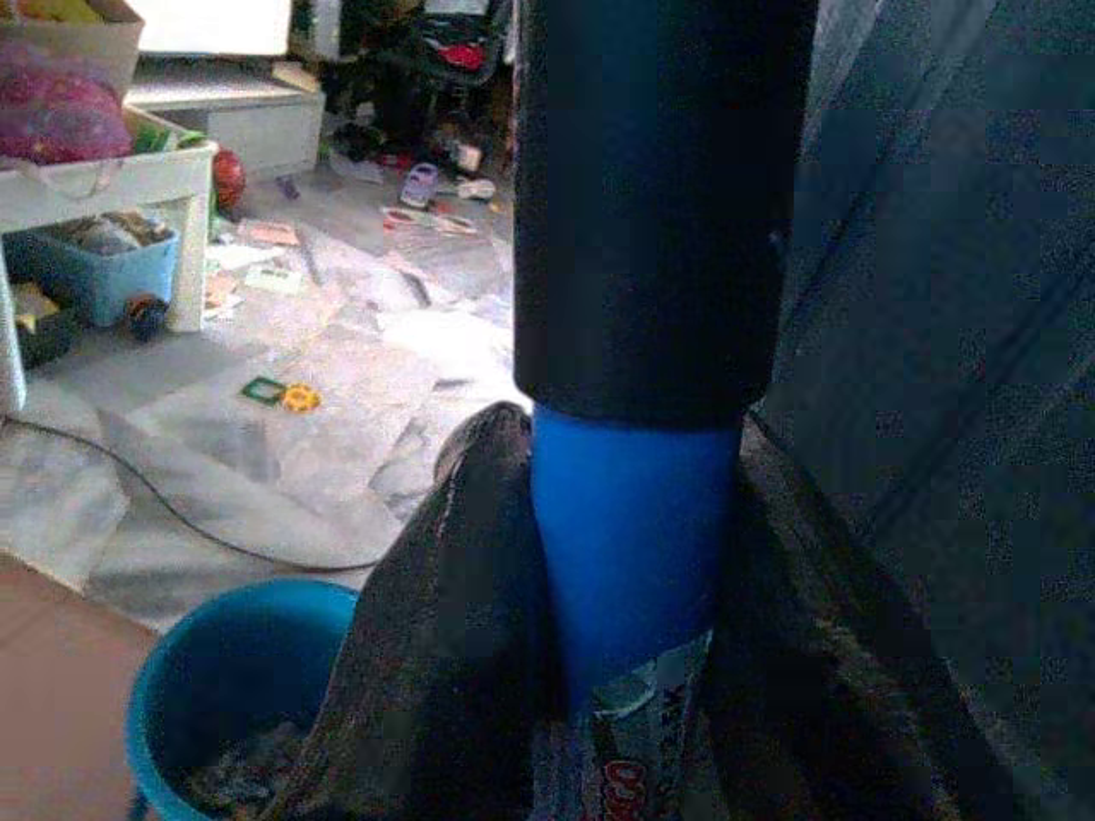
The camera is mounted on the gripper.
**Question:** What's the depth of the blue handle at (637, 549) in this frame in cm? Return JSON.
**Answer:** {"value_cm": 6.5}

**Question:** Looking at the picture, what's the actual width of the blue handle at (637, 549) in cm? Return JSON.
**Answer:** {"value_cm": 1.7}

